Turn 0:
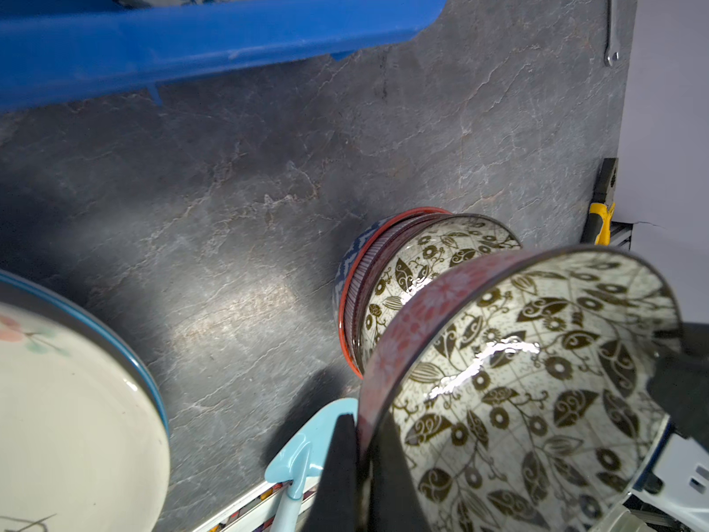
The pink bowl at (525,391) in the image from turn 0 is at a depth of 14 centimeters.
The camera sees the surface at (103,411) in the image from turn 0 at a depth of 14 centimeters.
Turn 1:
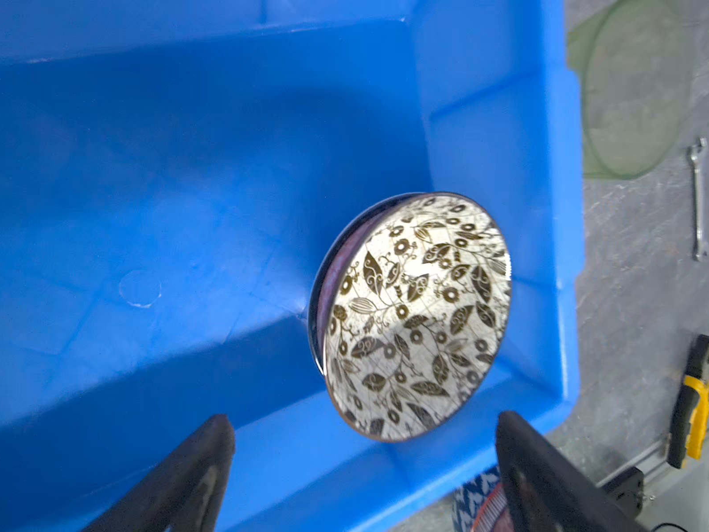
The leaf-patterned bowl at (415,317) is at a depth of 20 centimeters.
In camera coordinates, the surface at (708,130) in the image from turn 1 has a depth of 32 centimeters.
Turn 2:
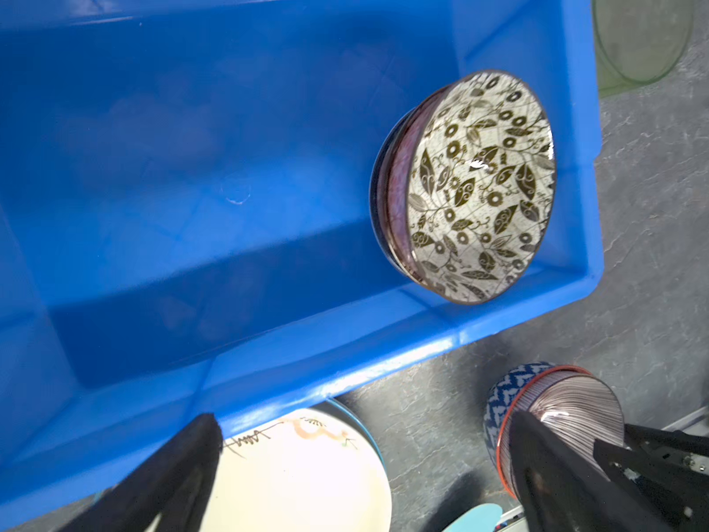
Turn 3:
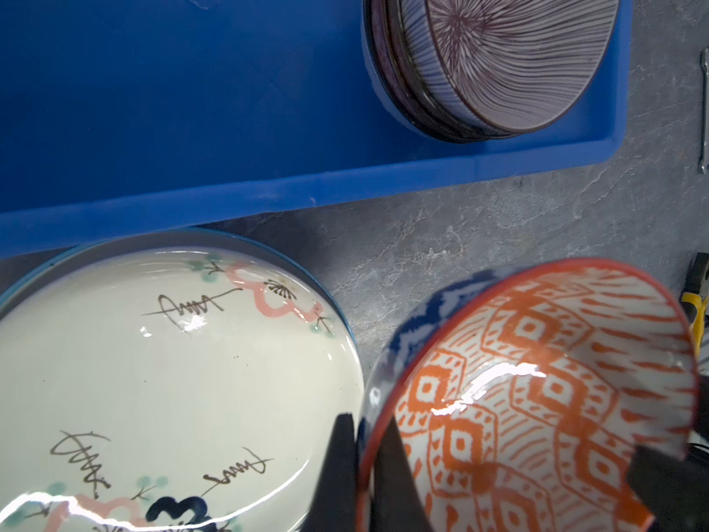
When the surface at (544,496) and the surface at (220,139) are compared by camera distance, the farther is the surface at (220,139).
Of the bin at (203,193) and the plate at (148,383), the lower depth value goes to the bin.
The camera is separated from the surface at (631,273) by 8 centimeters.
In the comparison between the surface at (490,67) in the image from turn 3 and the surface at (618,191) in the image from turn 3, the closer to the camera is the surface at (490,67) in the image from turn 3.
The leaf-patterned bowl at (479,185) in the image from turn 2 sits 21 centimeters from the camera.
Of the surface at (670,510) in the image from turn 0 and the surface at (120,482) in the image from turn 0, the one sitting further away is the surface at (670,510) in the image from turn 0.
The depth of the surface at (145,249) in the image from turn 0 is 17 centimeters.
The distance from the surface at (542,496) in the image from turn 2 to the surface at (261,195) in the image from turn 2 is 22 centimeters.
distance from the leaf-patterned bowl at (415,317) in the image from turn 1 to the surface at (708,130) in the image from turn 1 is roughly 40 centimeters
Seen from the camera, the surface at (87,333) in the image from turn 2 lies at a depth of 21 centimeters.
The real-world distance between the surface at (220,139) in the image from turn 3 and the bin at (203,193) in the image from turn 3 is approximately 10 centimeters.
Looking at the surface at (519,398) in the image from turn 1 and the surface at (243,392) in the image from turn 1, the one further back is the surface at (243,392) in the image from turn 1.
